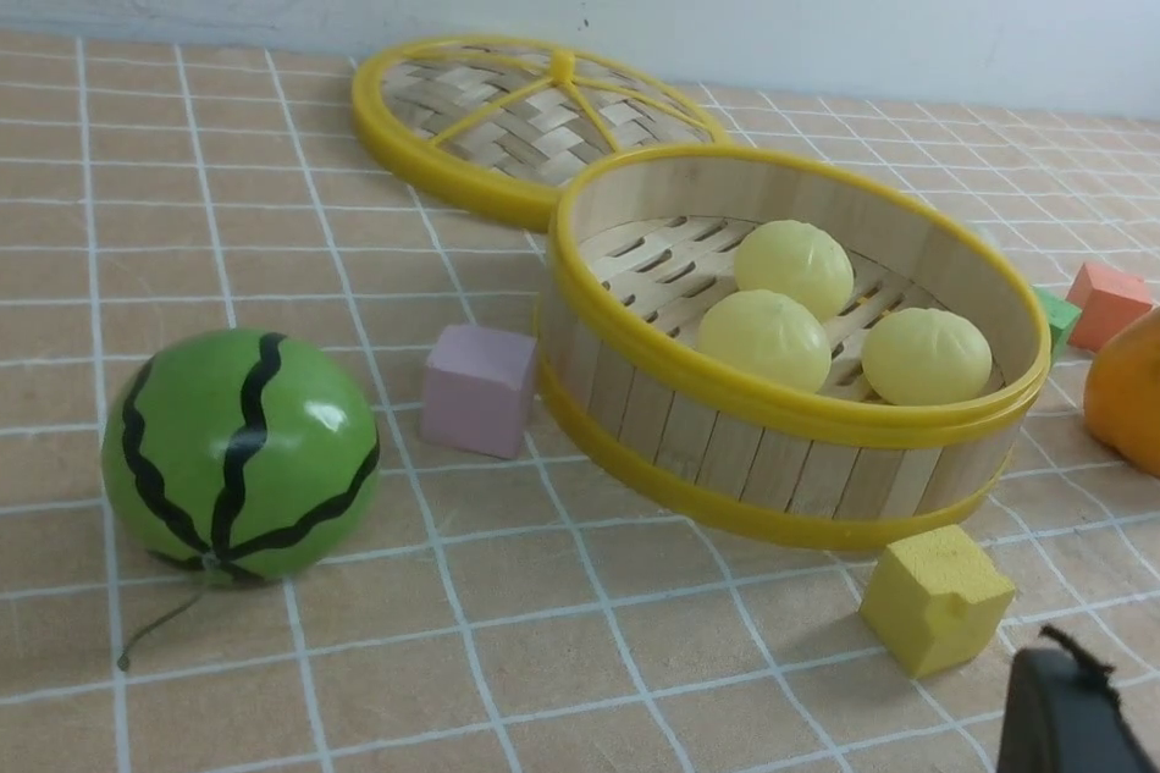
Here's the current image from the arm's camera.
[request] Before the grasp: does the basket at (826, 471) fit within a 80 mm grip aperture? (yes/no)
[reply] No
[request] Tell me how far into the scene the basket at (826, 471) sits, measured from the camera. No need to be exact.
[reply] Estimated at 41 cm.
